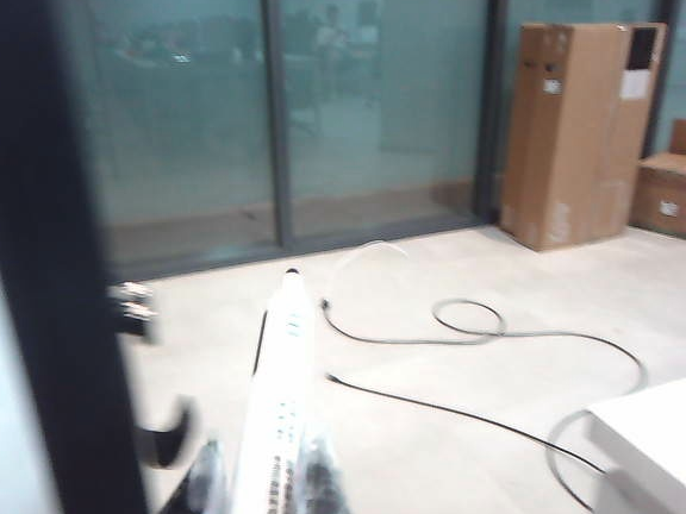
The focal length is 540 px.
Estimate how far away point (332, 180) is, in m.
2.38
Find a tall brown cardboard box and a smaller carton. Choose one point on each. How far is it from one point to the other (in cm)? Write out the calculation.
Tall brown cardboard box: at (575, 124), depth ≈ 237.0 cm
Smaller carton: at (662, 194), depth ≈ 268.4 cm
Offset across the image ≈ 64.6 cm
Depth offset = 268.4 − 237.0 = 31.4 cm
Distance = √(offset across the image² + depth offset²) = √(64.6² + 31.4²) = 71.8 cm
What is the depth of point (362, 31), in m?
2.20
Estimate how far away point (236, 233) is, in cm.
228.7
